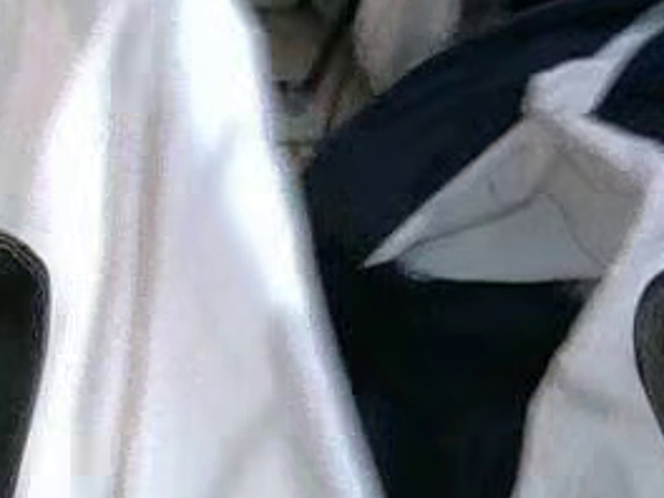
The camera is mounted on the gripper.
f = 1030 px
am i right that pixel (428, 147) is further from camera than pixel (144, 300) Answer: Yes.
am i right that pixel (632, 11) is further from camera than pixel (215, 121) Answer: Yes.
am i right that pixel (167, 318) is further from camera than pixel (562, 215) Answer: No.
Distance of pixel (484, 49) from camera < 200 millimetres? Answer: No.
